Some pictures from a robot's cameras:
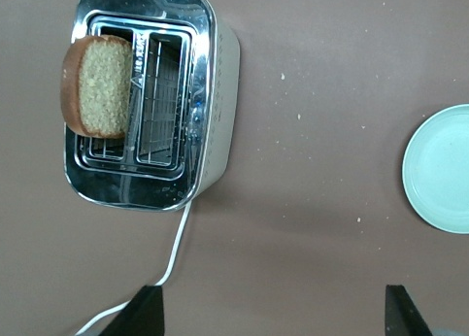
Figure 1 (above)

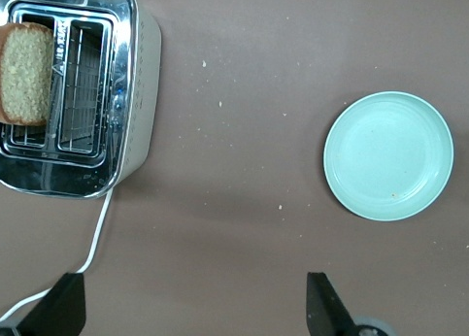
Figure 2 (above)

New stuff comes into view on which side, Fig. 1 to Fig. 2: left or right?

right

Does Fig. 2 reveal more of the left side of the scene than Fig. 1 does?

no

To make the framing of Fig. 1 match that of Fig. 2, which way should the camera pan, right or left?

right

